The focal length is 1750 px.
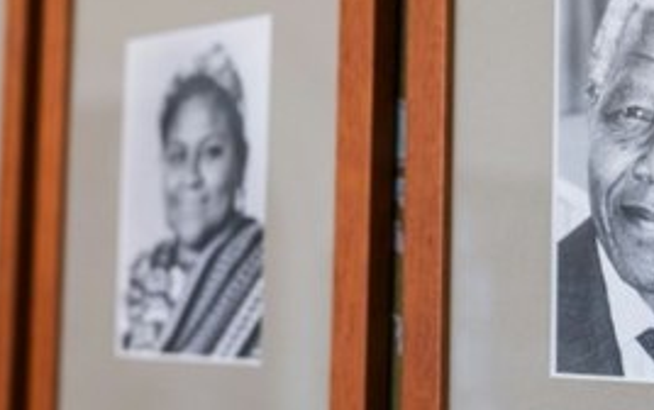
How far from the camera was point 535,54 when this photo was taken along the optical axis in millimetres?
833

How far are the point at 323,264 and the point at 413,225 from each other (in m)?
0.07

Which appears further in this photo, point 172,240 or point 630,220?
point 172,240

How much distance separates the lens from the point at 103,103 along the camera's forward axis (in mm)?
1113

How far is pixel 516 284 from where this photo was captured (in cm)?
84

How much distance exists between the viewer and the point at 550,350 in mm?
820

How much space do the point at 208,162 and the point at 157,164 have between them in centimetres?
5

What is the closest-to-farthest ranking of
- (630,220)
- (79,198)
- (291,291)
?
(630,220) < (291,291) < (79,198)

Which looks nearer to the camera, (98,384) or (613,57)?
(613,57)

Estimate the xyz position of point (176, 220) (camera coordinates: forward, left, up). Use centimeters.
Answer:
(104, 9, -1)

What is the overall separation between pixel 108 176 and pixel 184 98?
0.09m

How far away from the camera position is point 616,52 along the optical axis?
31.2 inches

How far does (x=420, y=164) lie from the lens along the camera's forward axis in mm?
880

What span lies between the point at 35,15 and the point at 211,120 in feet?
0.73

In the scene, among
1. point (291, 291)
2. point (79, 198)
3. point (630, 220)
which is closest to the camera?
point (630, 220)

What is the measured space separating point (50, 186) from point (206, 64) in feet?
0.58

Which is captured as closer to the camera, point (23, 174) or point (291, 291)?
point (291, 291)

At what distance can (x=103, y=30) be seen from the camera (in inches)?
44.0

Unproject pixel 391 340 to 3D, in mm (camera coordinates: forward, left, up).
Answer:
(910, -33, -70)

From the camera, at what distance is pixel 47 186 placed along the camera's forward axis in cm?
115

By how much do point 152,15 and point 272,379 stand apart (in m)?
0.25

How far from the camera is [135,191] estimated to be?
1.08 m

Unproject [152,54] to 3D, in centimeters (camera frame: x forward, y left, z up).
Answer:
(107, 11, 9)
